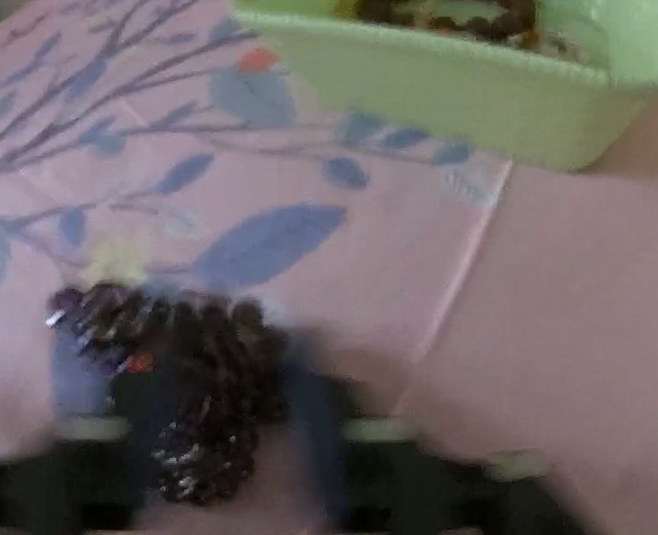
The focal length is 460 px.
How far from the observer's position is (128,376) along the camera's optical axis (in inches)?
3.68

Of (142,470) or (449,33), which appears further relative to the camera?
(449,33)

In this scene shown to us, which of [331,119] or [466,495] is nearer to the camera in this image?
[466,495]

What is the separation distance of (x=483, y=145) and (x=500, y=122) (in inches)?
0.73

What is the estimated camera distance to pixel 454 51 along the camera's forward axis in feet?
0.397

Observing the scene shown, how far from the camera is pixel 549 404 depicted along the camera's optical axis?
114 millimetres

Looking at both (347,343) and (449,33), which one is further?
(449,33)

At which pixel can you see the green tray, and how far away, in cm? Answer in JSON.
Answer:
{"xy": [448, 99], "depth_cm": 14.9}

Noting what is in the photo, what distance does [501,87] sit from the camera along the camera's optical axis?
12.9 cm

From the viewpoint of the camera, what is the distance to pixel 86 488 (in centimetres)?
6.2

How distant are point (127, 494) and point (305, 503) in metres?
0.060

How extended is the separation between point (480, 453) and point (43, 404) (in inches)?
5.63

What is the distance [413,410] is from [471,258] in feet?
0.169

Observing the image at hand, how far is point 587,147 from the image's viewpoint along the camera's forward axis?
0.455 feet

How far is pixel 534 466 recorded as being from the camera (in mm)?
78

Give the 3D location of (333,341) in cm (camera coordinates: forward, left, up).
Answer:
(13.6, -0.2, -2.2)

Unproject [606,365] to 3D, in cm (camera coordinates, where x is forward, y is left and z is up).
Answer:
(11.6, -8.3, -2.9)

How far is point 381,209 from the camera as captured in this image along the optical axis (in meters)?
0.160
